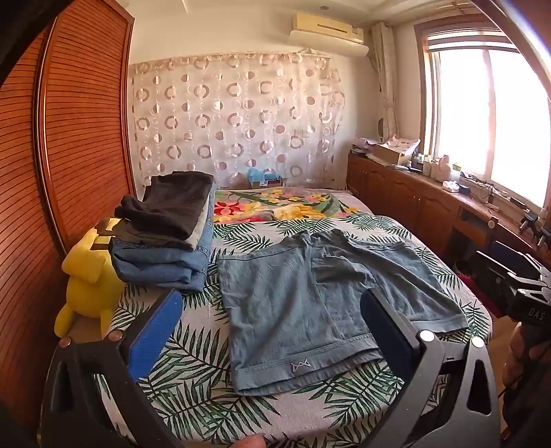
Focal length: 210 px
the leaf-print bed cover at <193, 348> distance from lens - 0.233 meters
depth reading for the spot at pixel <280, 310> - 0.287 meters
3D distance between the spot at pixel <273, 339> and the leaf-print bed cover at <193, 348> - 0.105 meters
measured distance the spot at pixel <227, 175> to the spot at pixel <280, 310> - 1.976 meters
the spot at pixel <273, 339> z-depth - 0.244 meters
